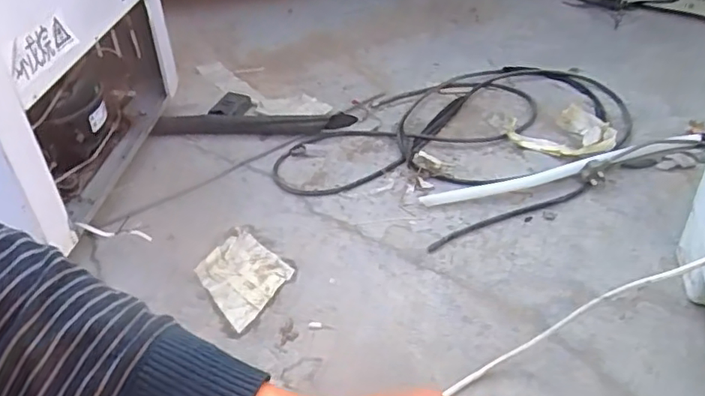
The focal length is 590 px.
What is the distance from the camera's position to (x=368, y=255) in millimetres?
865

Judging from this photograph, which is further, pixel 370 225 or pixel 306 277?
pixel 370 225

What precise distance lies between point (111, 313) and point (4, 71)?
525 millimetres

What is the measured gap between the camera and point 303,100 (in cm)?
120.5

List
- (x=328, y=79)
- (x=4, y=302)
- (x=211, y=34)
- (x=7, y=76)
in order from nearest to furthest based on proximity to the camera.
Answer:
(x=4, y=302) → (x=7, y=76) → (x=328, y=79) → (x=211, y=34)

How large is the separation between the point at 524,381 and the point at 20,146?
26.05 inches

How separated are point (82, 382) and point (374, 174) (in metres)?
0.76

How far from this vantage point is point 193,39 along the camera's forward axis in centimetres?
155.7

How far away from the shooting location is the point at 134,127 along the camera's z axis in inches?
42.70

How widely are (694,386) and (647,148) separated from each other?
18.51 inches

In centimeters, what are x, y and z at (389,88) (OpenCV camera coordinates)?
(7.9, -23.4, 125.2)

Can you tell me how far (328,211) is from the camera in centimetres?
94.5

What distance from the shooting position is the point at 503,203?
0.92m

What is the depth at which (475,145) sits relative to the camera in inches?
41.78

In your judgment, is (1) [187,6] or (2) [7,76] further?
(1) [187,6]

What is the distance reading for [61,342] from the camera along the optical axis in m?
0.28

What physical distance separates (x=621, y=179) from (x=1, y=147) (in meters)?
0.91

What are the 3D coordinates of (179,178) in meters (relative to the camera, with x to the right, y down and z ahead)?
(-0.309, -0.036, 1.052)

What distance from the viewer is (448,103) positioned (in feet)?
3.90

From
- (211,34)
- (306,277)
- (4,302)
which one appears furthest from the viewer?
(211,34)

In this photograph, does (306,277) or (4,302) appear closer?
(4,302)

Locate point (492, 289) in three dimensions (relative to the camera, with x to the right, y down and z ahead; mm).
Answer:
(190, 124, 799)

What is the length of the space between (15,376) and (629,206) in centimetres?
87.4
